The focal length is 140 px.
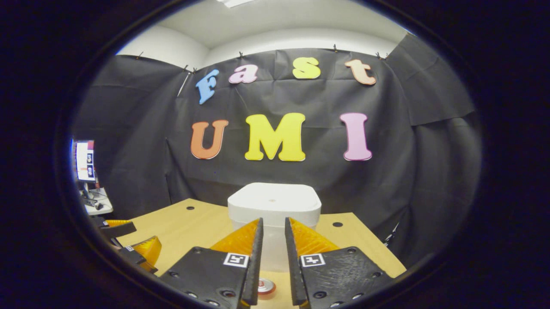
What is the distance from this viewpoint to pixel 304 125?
0.754 m

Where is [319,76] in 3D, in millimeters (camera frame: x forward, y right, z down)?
(736, 296, -633)

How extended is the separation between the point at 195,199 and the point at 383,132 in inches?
55.15

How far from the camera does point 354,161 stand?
668mm

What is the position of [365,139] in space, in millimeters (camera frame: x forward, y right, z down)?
(641, 494, -121)

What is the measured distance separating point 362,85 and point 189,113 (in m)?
1.313

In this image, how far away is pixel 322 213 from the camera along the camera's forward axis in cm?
75.0

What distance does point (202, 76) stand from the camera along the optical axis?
3.013 ft

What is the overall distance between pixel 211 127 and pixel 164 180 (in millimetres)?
664

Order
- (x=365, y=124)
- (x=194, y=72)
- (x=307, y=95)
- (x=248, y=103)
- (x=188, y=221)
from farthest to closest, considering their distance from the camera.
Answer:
1. (x=194, y=72)
2. (x=248, y=103)
3. (x=307, y=95)
4. (x=365, y=124)
5. (x=188, y=221)

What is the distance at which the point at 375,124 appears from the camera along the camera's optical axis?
62.2cm

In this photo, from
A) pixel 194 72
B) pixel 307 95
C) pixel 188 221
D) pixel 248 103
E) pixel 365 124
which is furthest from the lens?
pixel 194 72

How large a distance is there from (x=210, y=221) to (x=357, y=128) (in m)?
0.993

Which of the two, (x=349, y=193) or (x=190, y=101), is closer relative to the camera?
(x=349, y=193)

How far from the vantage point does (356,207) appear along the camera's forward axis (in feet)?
2.269

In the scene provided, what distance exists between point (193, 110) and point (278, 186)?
3.311 ft

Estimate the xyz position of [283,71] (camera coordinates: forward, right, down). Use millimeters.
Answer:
(803, 52, -714)

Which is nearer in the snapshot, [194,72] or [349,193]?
[349,193]

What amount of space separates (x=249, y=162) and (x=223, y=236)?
50.0cm

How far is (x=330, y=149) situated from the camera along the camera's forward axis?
71.1cm

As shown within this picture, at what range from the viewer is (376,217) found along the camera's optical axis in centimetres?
63.0

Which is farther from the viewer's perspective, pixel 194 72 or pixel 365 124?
pixel 194 72

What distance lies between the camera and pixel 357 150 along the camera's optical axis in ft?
2.155
